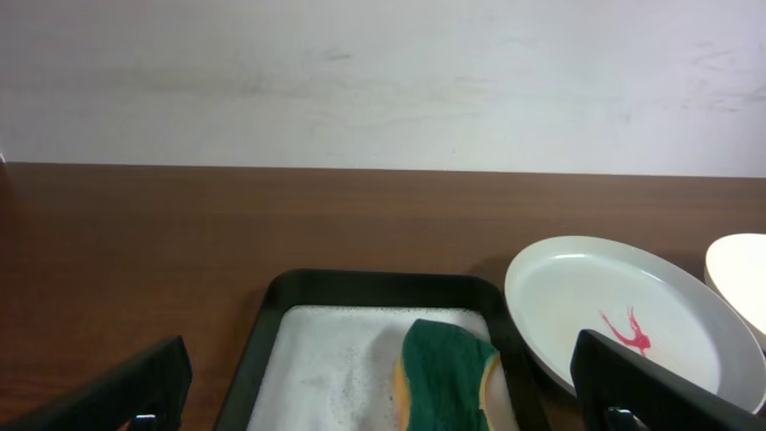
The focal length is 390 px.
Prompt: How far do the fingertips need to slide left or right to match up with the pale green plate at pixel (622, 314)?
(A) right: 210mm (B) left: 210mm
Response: (A)

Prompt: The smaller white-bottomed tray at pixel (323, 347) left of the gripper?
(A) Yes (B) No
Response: (A)

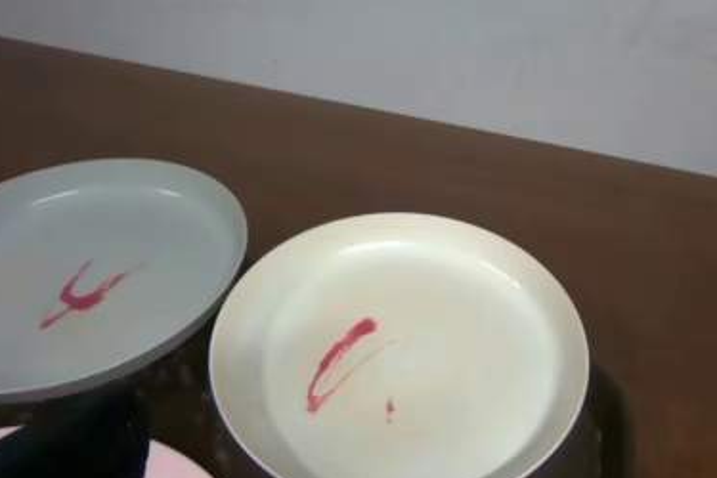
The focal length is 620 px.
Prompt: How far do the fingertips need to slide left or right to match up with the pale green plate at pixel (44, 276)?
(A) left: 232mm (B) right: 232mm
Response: (A)

